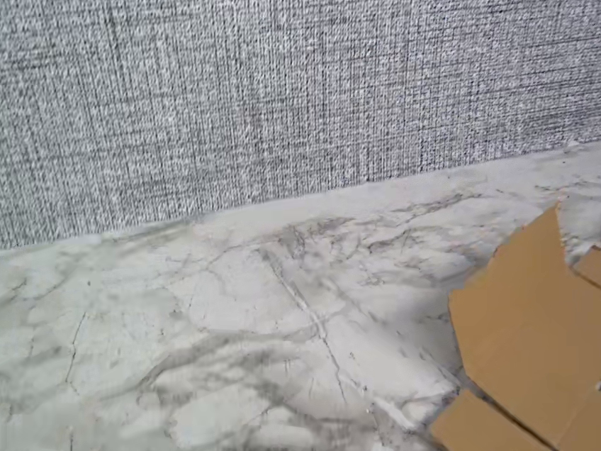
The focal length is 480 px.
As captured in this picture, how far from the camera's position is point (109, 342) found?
13.22 inches

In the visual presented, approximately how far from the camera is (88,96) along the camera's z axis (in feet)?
1.49

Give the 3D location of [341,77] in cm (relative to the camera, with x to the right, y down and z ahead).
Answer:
(4.4, -15.3, 53.7)

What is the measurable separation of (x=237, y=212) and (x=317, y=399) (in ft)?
0.78

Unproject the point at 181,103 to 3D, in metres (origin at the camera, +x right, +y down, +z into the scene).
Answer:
(-0.125, -0.118, 0.490)

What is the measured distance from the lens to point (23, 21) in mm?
409

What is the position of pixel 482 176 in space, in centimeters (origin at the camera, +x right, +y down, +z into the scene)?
(20.0, -5.0, 55.4)

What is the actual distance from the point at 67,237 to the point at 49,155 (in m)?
0.08

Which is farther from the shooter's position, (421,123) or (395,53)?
(421,123)

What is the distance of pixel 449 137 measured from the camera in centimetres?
60.7

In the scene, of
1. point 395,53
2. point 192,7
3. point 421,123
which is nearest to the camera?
point 192,7

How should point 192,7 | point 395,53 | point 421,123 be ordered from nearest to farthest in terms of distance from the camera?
point 192,7, point 395,53, point 421,123

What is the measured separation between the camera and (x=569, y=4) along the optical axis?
59.3cm

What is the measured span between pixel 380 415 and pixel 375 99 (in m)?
0.36

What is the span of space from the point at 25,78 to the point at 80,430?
1.039 feet

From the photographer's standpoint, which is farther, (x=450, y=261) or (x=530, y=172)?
(x=530, y=172)

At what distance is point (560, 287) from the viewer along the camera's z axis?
0.38 m

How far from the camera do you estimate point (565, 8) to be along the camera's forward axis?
593 millimetres

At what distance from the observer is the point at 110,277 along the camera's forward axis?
1.315ft

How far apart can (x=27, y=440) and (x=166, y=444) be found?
0.280ft

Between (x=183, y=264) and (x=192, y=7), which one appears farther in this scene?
(x=192, y=7)

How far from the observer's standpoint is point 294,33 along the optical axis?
0.50 m

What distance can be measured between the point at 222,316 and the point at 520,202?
326 mm
